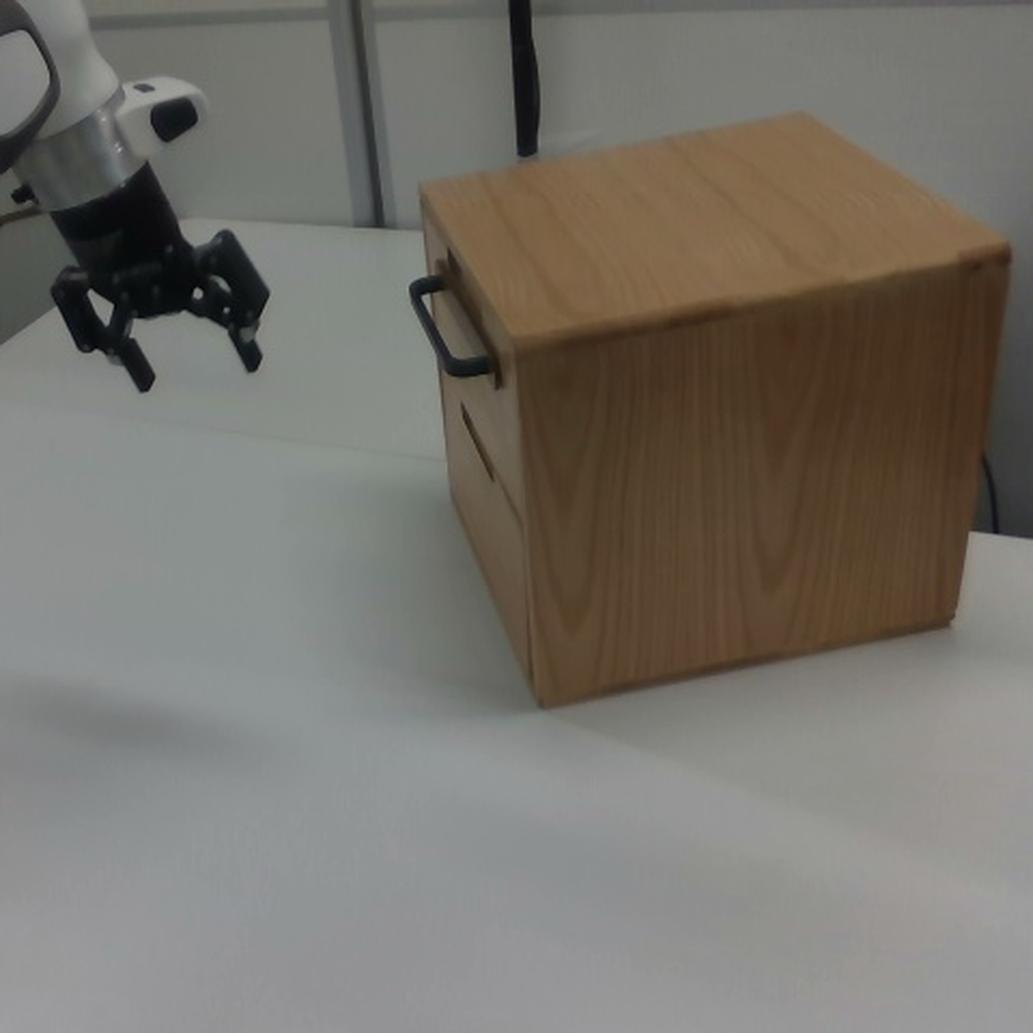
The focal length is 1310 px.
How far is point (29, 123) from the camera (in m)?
0.748
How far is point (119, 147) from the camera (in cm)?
82.2
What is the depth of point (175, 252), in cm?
88.1
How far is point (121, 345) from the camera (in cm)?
94.7
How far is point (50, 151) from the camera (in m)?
0.806
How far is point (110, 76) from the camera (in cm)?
82.0
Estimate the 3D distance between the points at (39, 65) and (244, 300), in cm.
21.0
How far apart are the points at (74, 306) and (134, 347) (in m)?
0.058
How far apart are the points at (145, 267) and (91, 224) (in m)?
0.058
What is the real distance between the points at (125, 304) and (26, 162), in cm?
12.7
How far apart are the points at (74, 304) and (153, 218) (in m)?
0.105
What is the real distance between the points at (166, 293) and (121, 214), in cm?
6.9
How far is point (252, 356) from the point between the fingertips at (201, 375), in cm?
5.3
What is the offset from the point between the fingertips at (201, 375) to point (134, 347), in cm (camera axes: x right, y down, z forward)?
-5.0, -2.1, 0.2
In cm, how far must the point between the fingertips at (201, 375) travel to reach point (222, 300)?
6.8
